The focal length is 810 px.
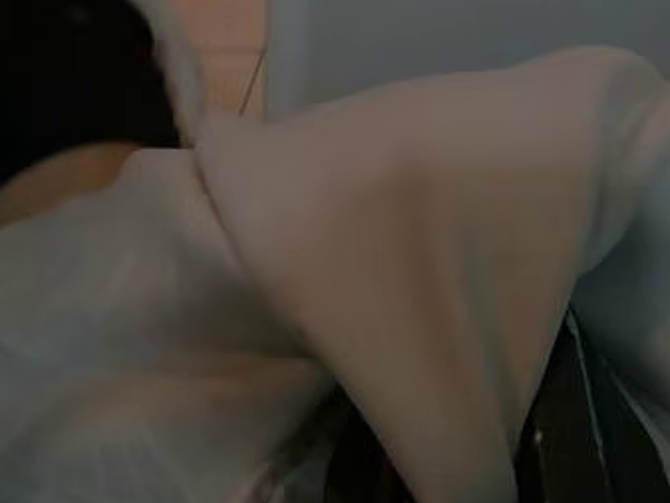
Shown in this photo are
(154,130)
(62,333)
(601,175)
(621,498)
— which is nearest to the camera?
(621,498)

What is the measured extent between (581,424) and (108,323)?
2.74 inches

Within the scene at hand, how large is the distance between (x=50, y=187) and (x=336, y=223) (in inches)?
14.58

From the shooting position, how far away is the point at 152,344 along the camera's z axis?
112 mm

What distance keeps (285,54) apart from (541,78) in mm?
242

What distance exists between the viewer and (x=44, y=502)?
0.393 ft

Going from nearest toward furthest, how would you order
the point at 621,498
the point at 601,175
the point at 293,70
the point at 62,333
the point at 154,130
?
1. the point at 621,498
2. the point at 601,175
3. the point at 62,333
4. the point at 293,70
5. the point at 154,130

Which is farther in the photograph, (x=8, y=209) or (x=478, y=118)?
(x=8, y=209)

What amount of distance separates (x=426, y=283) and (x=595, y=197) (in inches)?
0.99

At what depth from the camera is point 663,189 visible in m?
0.098

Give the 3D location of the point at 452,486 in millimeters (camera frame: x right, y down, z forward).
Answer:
(10, 20, 70)

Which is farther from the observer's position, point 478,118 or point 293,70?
point 293,70

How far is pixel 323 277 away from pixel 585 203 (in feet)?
0.097

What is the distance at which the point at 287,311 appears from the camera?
0.084 metres

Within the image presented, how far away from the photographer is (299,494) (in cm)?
8.7

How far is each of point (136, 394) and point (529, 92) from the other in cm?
6.5

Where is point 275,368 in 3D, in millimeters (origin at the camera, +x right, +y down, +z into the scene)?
(-7, 13, 96)

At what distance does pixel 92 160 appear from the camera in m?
0.431

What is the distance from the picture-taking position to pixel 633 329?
0.310 feet

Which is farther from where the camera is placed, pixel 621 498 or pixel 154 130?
pixel 154 130

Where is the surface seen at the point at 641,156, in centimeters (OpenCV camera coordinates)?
(3.8, -1.2, 9.7)

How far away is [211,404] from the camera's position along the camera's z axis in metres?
0.103

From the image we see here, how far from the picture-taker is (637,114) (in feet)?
0.339
